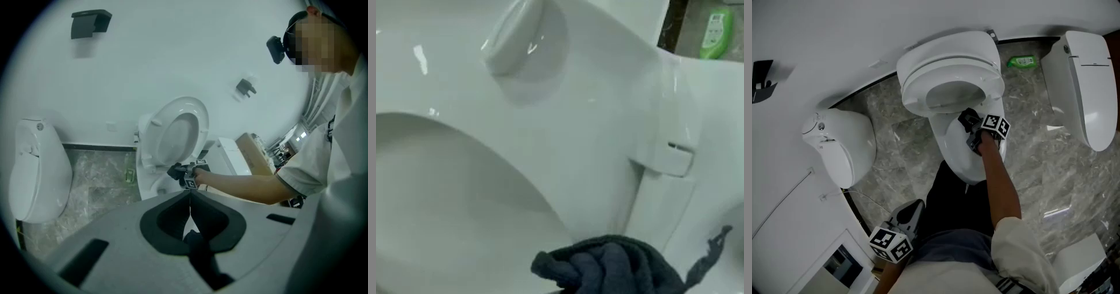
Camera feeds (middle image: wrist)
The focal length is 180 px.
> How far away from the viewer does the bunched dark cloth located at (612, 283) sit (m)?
0.069 m
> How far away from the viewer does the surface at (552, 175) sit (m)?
0.148 m
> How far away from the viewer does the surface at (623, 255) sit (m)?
0.082 m
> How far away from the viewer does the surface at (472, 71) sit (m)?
0.128 m
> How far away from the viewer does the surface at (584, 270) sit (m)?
0.081 m
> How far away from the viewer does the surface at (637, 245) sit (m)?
0.085 m
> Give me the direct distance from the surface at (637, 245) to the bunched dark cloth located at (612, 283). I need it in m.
0.028 m
